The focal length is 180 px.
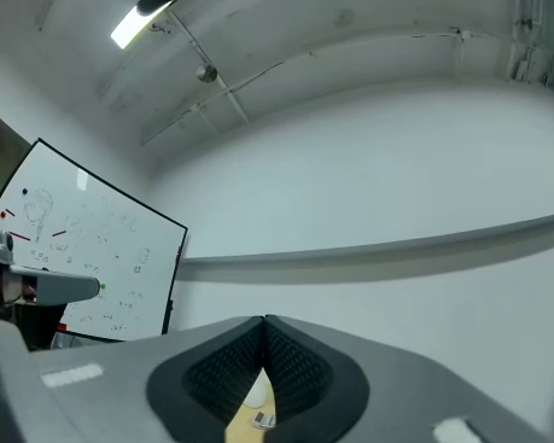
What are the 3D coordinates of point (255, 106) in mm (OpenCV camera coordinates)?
(-215, -1212, 1734)

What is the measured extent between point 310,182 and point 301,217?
0.831 feet

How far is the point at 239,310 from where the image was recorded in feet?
3.498

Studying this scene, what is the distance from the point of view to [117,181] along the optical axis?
1.876 m

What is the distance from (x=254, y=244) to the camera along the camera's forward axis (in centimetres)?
107.3

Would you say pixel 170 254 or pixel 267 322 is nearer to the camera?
pixel 267 322

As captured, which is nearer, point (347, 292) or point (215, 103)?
point (347, 292)

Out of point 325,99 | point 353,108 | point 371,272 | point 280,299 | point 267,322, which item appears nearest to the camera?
point 267,322

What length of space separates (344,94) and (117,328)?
2.479m

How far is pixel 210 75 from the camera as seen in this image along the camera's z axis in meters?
1.242

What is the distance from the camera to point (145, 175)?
225.4 cm

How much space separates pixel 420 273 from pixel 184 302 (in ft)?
5.203

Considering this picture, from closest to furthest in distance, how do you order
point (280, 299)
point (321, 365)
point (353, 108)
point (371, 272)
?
point (321, 365) < point (371, 272) < point (280, 299) < point (353, 108)

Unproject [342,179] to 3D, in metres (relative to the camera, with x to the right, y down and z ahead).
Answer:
(0.390, -0.252, 1.052)

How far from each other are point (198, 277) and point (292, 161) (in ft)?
3.759

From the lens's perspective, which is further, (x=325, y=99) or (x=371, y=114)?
(x=325, y=99)

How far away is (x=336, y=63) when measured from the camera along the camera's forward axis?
129.5cm

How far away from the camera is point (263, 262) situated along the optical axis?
1167 millimetres

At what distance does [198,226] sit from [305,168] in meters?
0.925

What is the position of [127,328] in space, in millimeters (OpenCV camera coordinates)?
(-856, 623, 761)

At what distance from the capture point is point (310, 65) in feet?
4.396

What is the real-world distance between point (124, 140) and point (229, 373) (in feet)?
10.213

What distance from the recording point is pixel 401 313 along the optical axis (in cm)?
73.7
